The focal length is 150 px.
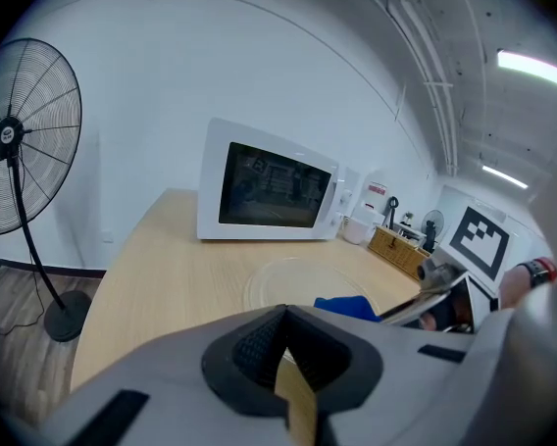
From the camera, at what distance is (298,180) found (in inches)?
13.96

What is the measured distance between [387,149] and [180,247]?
2.42 metres

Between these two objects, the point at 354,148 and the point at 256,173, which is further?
the point at 354,148

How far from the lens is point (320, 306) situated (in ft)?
0.46

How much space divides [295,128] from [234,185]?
1.02 metres

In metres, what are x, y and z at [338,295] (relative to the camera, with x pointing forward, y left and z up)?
(0.259, -0.118, -0.143)

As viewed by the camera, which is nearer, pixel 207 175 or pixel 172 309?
pixel 172 309

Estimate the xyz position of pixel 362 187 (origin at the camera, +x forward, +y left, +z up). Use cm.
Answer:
(169.1, -105.0, 45.7)

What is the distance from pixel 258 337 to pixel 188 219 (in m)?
0.45

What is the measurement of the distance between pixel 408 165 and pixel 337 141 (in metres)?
1.99

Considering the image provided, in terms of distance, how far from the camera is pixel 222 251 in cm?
31.1

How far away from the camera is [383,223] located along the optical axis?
2285 millimetres

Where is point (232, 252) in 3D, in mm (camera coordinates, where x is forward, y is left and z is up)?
(319, 102, -65)

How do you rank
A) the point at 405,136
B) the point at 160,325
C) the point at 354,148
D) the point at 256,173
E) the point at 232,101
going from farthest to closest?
1. the point at 405,136
2. the point at 354,148
3. the point at 232,101
4. the point at 256,173
5. the point at 160,325

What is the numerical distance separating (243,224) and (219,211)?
0.07 meters

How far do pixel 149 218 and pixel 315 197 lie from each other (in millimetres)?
480

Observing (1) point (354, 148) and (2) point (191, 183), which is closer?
(2) point (191, 183)

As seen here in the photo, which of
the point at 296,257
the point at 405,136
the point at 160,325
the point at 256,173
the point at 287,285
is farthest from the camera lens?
the point at 405,136

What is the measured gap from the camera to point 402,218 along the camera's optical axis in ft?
8.94

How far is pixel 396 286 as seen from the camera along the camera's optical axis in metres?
0.33

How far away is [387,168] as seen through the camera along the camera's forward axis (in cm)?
178.1

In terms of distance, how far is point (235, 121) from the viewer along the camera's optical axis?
855 millimetres

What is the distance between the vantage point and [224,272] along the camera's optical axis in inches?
9.89
